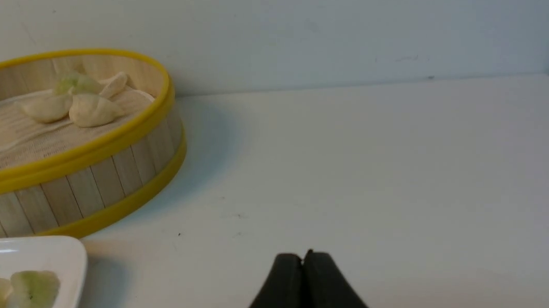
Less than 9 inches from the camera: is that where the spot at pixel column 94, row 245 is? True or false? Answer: False.
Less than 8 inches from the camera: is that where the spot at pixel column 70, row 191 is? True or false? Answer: False.
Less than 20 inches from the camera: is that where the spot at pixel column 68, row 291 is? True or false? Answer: True.
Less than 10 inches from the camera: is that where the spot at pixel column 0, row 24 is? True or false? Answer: False.
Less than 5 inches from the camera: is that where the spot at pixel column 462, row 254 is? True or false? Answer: False.
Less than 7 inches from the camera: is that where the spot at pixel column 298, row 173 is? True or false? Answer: False.
